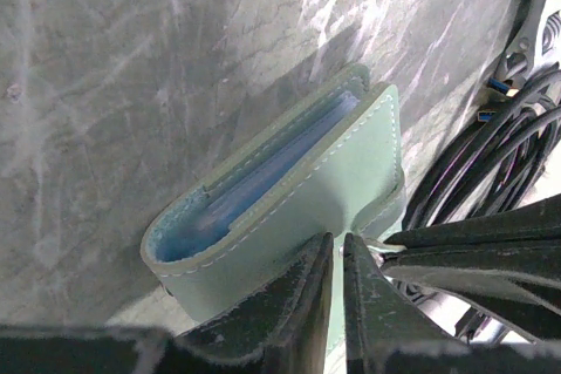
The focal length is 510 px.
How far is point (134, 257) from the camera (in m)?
0.116
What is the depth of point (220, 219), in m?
0.124
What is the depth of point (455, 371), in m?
0.033
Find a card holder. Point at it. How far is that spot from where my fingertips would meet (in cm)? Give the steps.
Where the fingertips would meet: pixel (333, 243), depth ~ 14.9 cm
Card holder: pixel (309, 183), depth ~ 12.3 cm
Forward = object depth - fingertip depth = 12.3 - 14.9 = -2.6 cm
Right of the fingertips ~ -0.5 cm
Down from the fingertips ~ -1.7 cm
Total distance = sqrt(forward**2 + right**2 + down**2) = sqrt((-2.6)**2 + (-0.5)**2 + (-1.7)**2) = 3.1 cm
